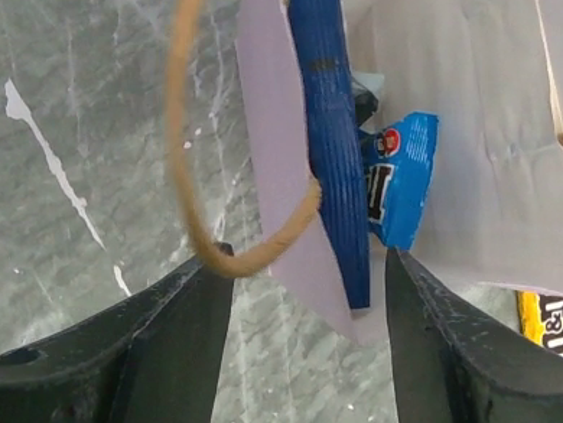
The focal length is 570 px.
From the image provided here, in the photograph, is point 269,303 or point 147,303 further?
point 269,303

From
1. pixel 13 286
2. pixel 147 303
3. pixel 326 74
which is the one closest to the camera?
pixel 147 303

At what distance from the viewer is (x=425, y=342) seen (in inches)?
3.76

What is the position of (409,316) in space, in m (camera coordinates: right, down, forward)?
(0.026, 0.021, 0.113)

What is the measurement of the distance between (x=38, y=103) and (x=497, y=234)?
9.63 inches

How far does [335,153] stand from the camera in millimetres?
182

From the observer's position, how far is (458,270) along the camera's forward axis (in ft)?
0.772

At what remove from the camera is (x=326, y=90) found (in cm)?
18.1

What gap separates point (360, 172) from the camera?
0.185 meters

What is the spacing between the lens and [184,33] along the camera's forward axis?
0.338 meters

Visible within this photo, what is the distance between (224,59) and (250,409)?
21.4 cm

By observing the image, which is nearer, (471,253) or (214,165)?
(471,253)

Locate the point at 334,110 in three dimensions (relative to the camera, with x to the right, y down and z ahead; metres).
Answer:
(0.017, -0.033, 0.182)

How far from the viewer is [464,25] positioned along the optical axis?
21.9cm

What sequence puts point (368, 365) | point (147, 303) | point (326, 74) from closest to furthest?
point (147, 303) → point (326, 74) → point (368, 365)

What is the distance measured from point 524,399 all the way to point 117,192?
0.297 meters

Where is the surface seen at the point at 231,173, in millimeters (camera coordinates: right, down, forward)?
(-30, -23, 350)

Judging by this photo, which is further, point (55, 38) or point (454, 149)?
point (55, 38)

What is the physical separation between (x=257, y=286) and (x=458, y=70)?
7.33 inches

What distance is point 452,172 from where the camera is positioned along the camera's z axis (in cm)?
23.4

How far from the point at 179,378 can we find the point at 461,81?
17.0cm

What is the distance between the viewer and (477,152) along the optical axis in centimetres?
22.1

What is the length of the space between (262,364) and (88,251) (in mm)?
122
